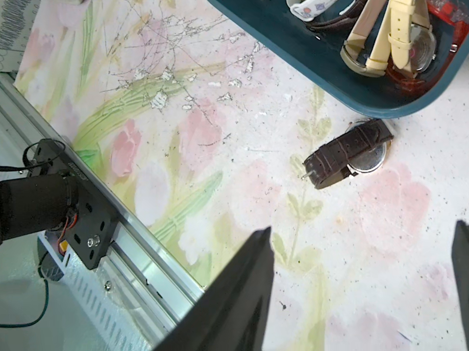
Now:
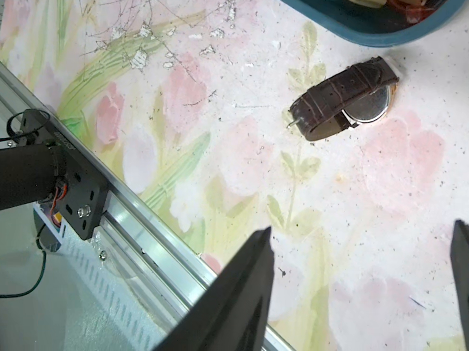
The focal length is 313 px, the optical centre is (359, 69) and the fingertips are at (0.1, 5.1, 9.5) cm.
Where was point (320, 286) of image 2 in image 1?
[317, 319]
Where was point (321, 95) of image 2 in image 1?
[330, 152]
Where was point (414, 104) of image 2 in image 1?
[405, 158]
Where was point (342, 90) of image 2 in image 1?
[348, 148]
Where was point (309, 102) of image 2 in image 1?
[320, 158]
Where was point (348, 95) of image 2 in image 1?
[352, 153]
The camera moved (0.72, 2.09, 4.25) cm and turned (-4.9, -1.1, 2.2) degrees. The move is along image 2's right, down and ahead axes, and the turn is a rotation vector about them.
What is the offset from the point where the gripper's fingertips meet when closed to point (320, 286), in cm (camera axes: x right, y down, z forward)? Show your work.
In image 1: (317, 319)
Lens distortion: small
With the camera's turn undone = (317, 319) rotated by (4.9, 1.1, -2.2) degrees = (334, 279)
Shift in x = 334 - 320 = 14 px
Pixels from centre = 334 - 359 = -25 px
Depth = (focal length × move right - pixels from centre × move ahead) / shift = (313 × 0.72 - (-25) × 4.25) / 14 = (225.36 - (-106.25)) / 14 = 331.61 / 14 = 23.7 cm
Right of the camera ≈ -3.0 cm
Down from the camera ≈ 15.4 cm
Offset = (right, down, depth) - fingertips = (-3.0, 15.4, 23.7) - (0.1, 5.1, 9.5) = (-3.1, 10.3, 14.2) cm
Would the fingertips close on that exact spot? no
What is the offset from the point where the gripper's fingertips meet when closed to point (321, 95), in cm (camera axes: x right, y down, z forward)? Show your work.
In image 1: (330, 152)
Lens distortion: small, but non-square pixels can throw off triangulation
Depth ≈ 16.8 cm
Right of the camera = (x - centre x) × depth / focal length = (321 - 359) × 16.8 / 313 = -2.0 cm
Down from the camera = (y - centre y) × depth / focal length = (95 - 69) × 16.8 / 313 = 1.4 cm
Offset = (right, down, depth) - fingertips = (-2.0, 1.4, 16.8) - (0.1, 5.1, 9.5) = (-2.1, -3.7, 7.3) cm
Would the fingertips close on that exact spot? no
